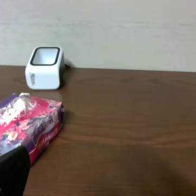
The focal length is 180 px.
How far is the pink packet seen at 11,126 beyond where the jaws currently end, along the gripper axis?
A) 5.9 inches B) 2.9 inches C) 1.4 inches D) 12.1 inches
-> A)
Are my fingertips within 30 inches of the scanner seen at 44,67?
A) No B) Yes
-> B)
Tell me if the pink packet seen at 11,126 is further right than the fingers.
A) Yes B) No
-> B)
